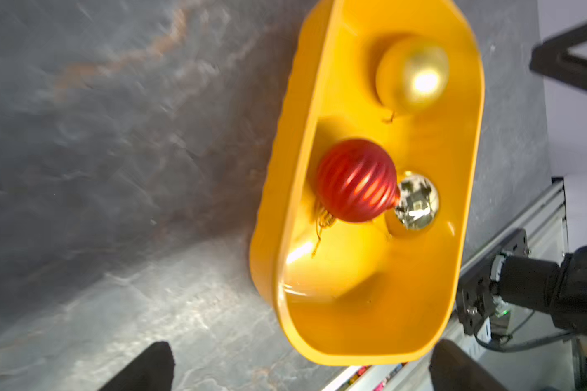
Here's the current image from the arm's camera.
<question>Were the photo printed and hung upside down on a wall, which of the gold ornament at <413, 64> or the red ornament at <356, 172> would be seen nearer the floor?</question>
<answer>The gold ornament</answer>
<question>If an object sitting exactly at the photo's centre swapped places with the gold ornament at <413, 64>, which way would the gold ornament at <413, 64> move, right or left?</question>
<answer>Left</answer>
